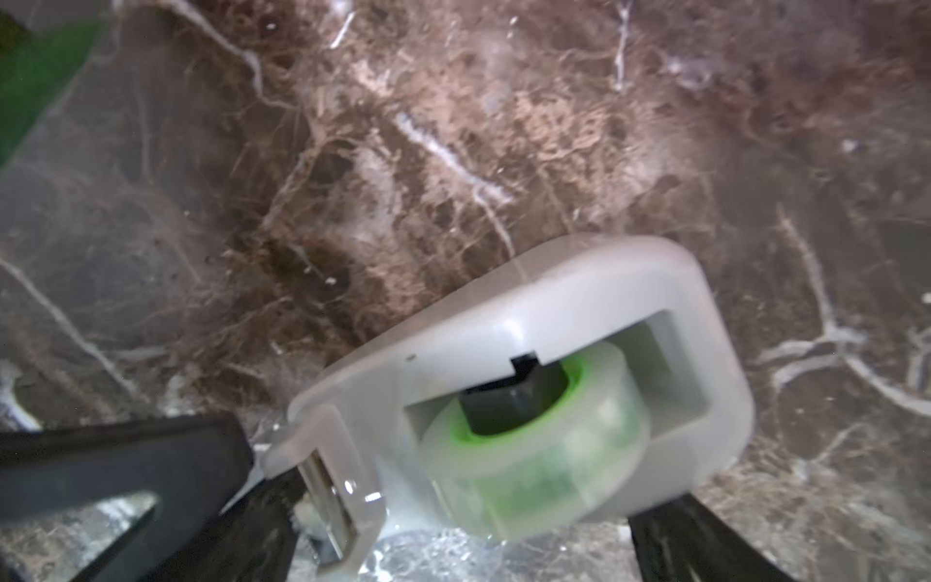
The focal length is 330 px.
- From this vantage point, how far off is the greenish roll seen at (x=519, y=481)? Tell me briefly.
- It's roughly 2.3 inches from the lens.
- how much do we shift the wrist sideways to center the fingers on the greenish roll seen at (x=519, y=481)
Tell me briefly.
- 0.4 inches to the right to line up with the greenish roll seen at (x=519, y=481).
